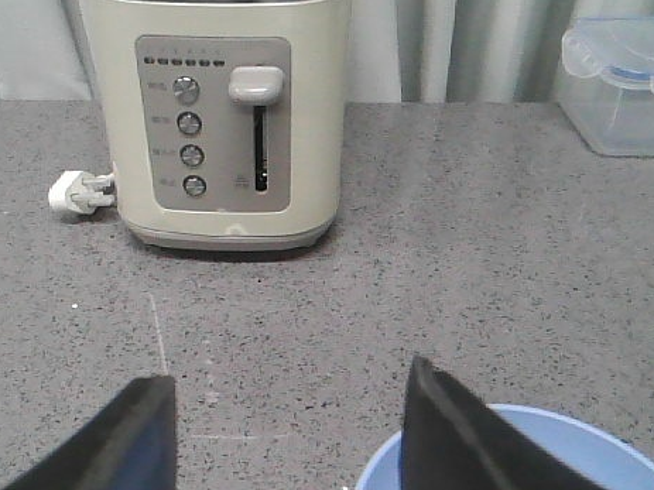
On which side should I place a label so it sits over the white plug at <78, 192>, left or right?
a) left b) right
a
Reading across the image the way English is read, which one comes later, the white plug at <78, 192> or the cream toaster at <219, 44>?
a) the white plug b) the cream toaster
b
